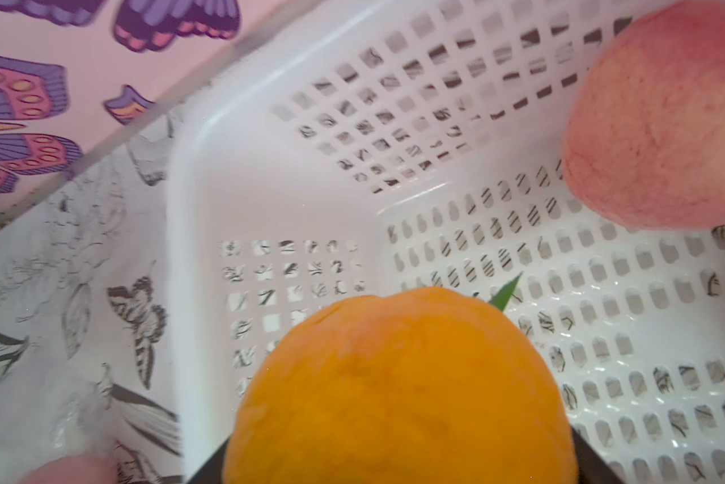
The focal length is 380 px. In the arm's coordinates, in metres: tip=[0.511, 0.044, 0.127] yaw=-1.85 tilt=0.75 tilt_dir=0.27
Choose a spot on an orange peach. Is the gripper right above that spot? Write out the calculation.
Orange peach: pixel (398, 396)
Where the gripper would land: (404, 447)
Offset right in the image ≈ 0.013 m
Offset up in the image ≈ 0.019 m
Image right, in the arm's axes = (cos(yaw), sin(yaw)) = (cos(-1.85), sin(-1.85)) = (-0.276, -0.961)
Image up, in the arm's axes = (-sin(yaw), cos(yaw)) = (0.961, -0.276)
Move = offset right × image right + offset up × image up = 0.013 × (-0.276, -0.961) + 0.019 × (0.961, -0.276) = (0.015, -0.018) m
Target = tip + move = (0.511, 0.044) + (0.015, -0.018) = (0.526, 0.026) m
Distance to move = √(0.015² + (-0.018)²) = 0.023 m
Lined up (within 0.02 m)? 0.023 ≥ 0.02, so no
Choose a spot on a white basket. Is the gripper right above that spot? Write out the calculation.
White basket: pixel (188, 224)
Where the gripper would land: (404, 447)
Offset right in the image ≈ -0.097 m
Offset up in the image ≈ 0.060 m
Image right, in the arm's axes = (cos(yaw), sin(yaw)) = (cos(-1.85), sin(-1.85)) = (-0.276, -0.961)
Image up, in the arm's axes = (-sin(yaw), cos(yaw)) = (0.961, -0.276)
Move = offset right × image right + offset up × image up = -0.097 × (-0.276, -0.961) + 0.060 × (0.961, -0.276) = (0.084, 0.077) m
Target = tip + move = (0.511, 0.044) + (0.084, 0.077) = (0.595, 0.121) m
Distance to move = √(0.084² + 0.077²) = 0.114 m
Lined up (within 0.02 m)? 0.114 ≥ 0.02, so no
